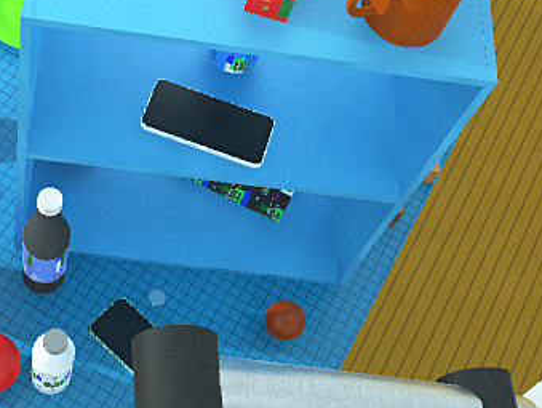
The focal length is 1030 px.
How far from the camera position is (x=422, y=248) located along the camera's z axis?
2.673m

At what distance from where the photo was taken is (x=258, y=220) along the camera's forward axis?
1523 millimetres

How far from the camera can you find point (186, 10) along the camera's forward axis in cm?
101.5

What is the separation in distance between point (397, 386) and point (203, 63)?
0.474 m

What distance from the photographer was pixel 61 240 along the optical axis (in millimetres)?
1282

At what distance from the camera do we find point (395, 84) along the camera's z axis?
135.5cm

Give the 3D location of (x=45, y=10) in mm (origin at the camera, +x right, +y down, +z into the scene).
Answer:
(-217, -187, 977)

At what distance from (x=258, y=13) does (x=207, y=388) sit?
37.2 centimetres

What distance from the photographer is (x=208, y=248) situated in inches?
58.36

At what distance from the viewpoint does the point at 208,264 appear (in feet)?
4.825

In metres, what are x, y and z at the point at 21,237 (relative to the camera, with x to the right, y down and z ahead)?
(-0.344, 0.046, 1.393)

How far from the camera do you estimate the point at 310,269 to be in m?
1.506

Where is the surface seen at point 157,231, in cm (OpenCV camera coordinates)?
(-16.4, 3.9, 147.6)

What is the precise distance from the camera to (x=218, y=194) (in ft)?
5.011
